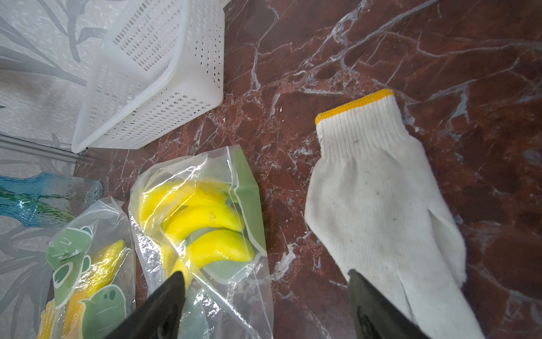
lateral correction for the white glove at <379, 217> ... right 8.9 cm
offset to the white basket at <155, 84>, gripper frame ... left 12.5 cm; up 7.4 cm; forward 16.8 cm
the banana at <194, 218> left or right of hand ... left
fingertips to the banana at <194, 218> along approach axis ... 12.1 cm
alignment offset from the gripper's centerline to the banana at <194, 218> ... left 8.7 cm; down 6.4 cm
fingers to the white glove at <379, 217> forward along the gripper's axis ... 5.7 cm
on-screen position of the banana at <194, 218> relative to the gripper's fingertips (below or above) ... above
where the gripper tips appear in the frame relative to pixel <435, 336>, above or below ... above
